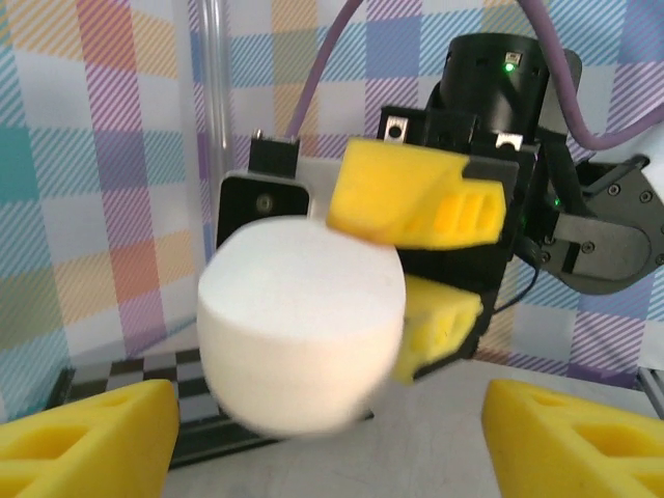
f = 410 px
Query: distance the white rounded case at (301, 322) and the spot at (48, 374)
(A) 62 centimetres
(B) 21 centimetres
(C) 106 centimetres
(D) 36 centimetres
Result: (A)
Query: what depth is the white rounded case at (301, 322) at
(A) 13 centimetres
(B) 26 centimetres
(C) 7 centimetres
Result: (C)
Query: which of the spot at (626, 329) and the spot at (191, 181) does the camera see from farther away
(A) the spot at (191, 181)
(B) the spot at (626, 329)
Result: (A)
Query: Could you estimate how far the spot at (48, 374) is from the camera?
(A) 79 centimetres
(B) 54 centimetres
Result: (B)
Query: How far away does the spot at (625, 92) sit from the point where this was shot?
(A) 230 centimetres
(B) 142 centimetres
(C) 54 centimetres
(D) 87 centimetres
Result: (C)
